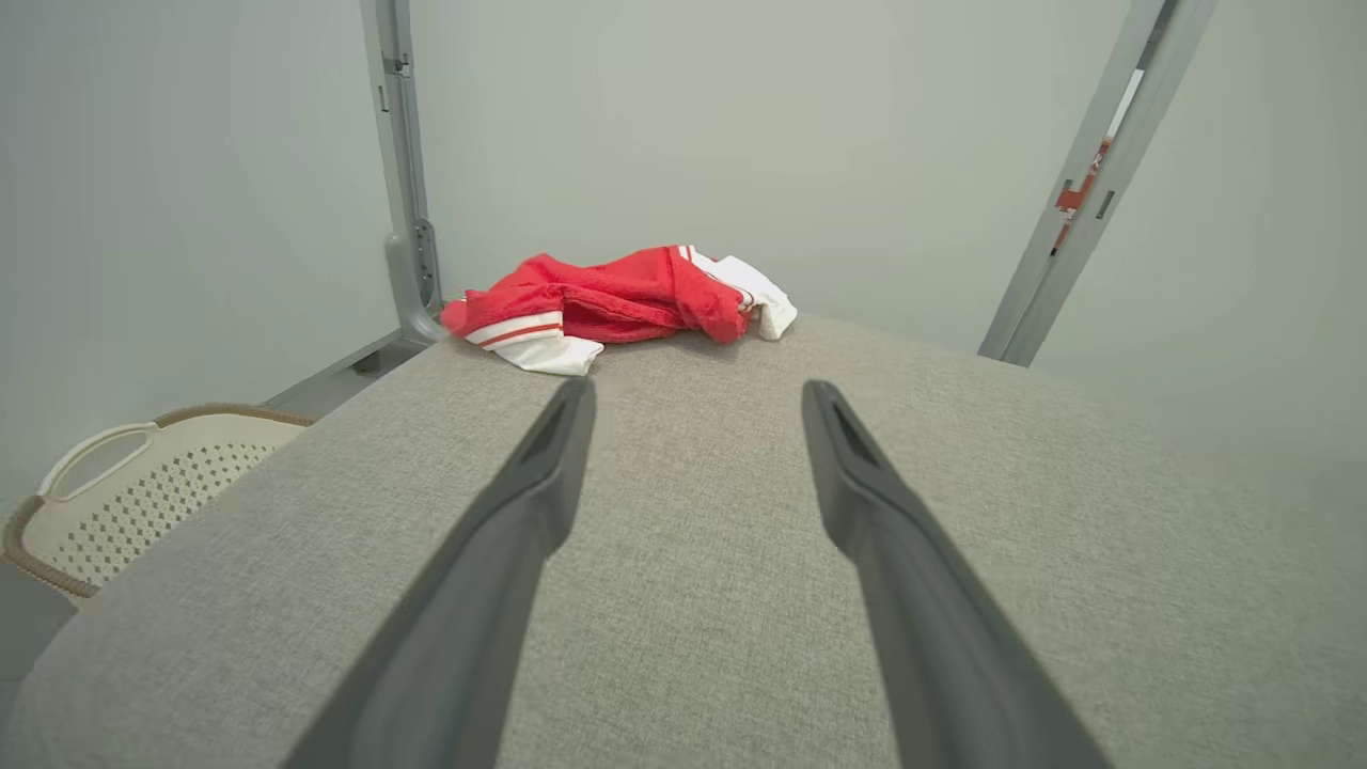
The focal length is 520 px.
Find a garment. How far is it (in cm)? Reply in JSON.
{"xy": [562, 308], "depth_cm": 35.2}
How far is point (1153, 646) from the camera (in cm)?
22.4
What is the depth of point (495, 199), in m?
0.899
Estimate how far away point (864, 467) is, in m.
0.082
